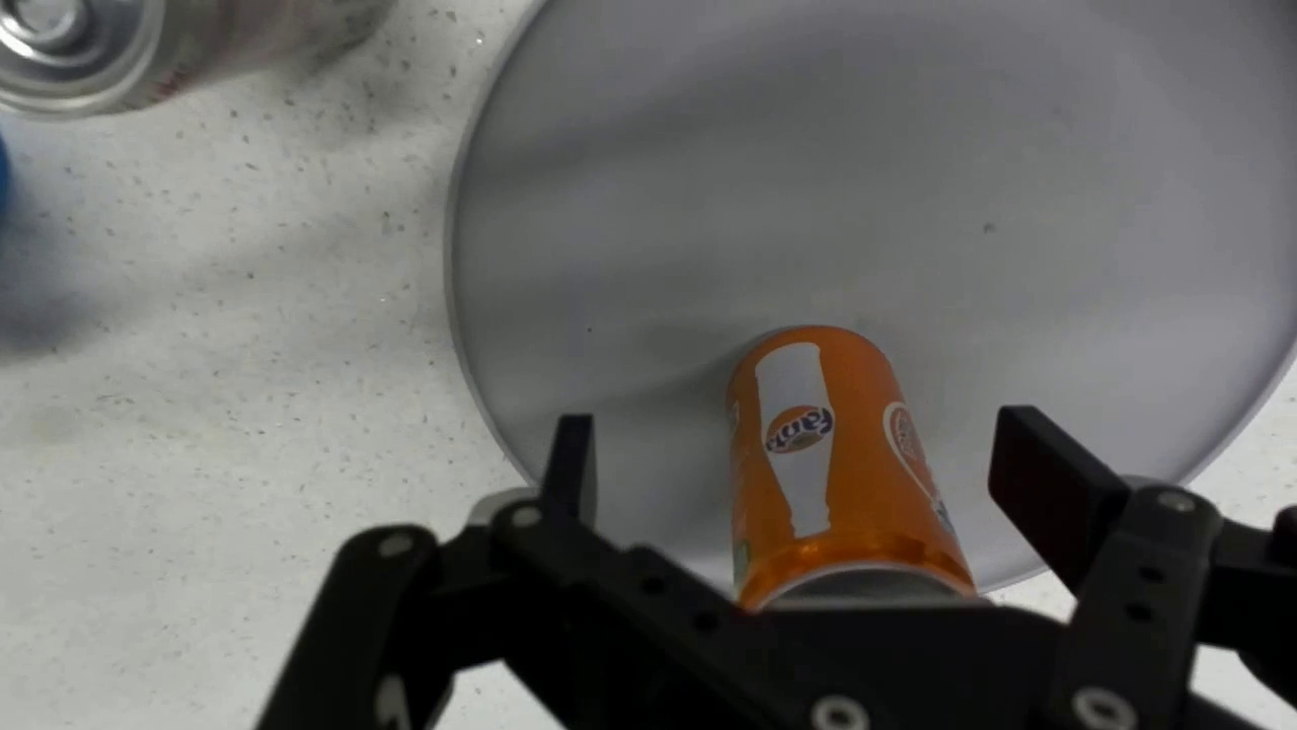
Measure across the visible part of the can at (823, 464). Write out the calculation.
True size ≈ 5.2 cm
Edges: (733, 470), (925, 459)
Size in pixels = √((925 - 733)² + (470 - 459)²) = 192 px
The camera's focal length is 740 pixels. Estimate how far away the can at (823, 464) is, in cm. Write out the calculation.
Depth = focal length × true size / size in pixels = 740 × 5.2 / 192 = 20.0 cm
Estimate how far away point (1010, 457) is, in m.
0.152
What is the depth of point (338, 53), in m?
0.214
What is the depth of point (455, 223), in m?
0.224
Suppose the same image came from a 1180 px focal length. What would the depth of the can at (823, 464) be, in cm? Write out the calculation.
Depth = focal length × true size / size in pixels = 1180 × 5.2 / 192 = 32.0 cm
